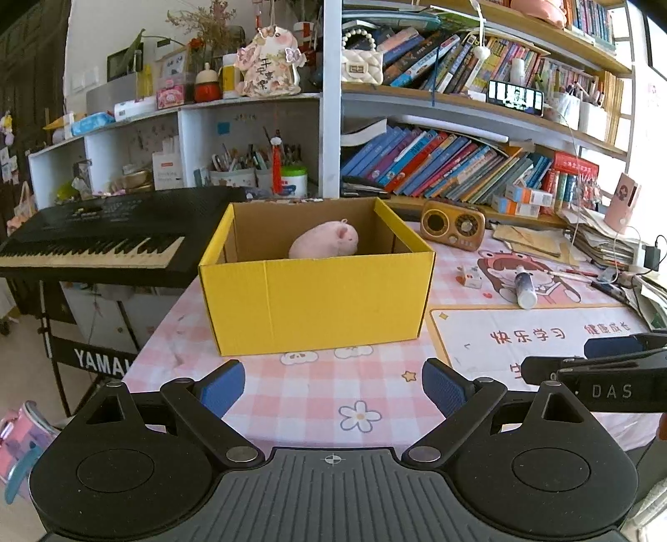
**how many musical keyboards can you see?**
there's one keyboard, on the left.

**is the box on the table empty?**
no, there's a pink pig toy in it.

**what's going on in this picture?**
a gripper is reaching toward a cluttered table with a pink checked cloth and an open yellow box holding a pink pig toy, with a keyboard and shelves full of books behind it.

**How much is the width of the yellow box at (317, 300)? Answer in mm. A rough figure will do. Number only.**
238

